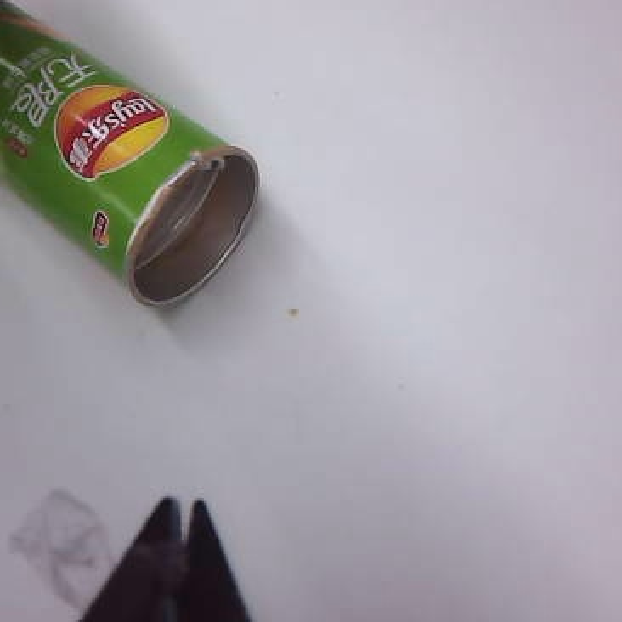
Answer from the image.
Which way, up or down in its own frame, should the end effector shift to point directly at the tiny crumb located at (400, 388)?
down
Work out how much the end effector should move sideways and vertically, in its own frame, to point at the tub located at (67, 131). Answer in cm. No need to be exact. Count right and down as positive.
[-7, 4]
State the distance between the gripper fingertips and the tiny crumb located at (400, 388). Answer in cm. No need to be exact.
21
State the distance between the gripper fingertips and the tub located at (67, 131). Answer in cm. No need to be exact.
21
